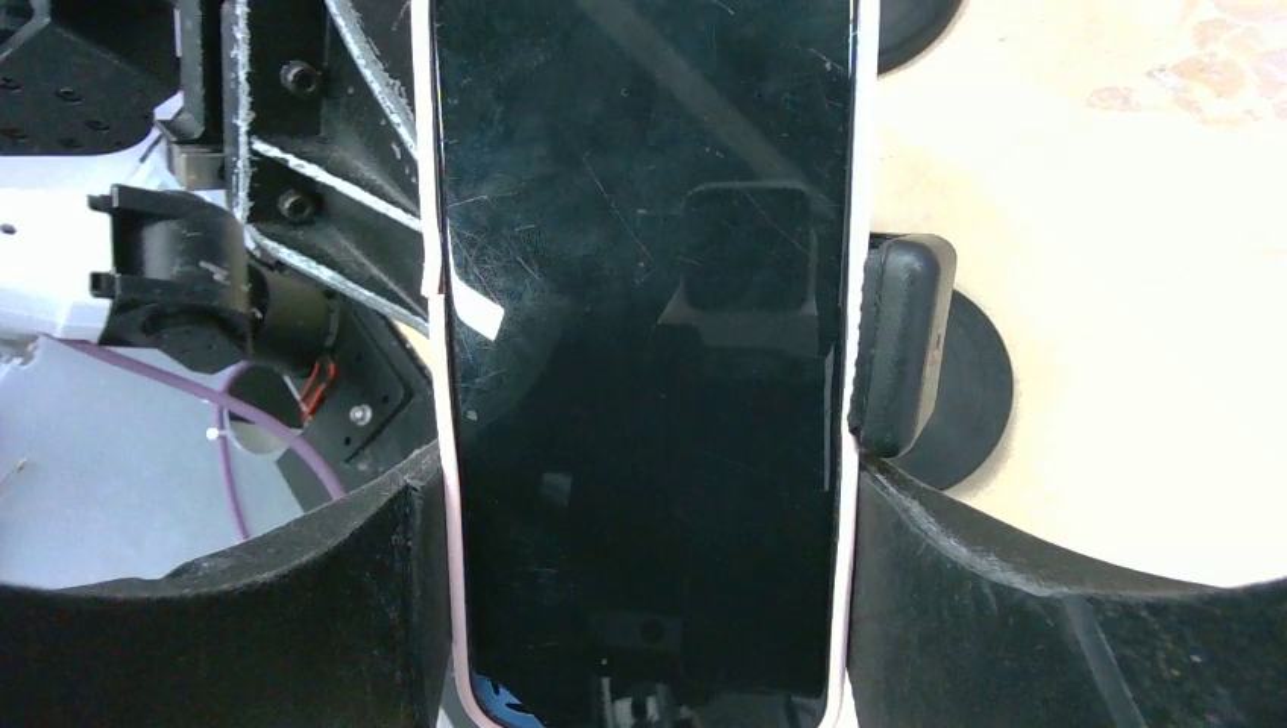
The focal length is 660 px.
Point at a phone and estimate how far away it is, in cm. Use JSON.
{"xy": [645, 129], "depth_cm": 10.0}
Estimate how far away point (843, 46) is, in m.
0.10
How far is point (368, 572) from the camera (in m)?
0.09
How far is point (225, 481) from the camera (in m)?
0.48
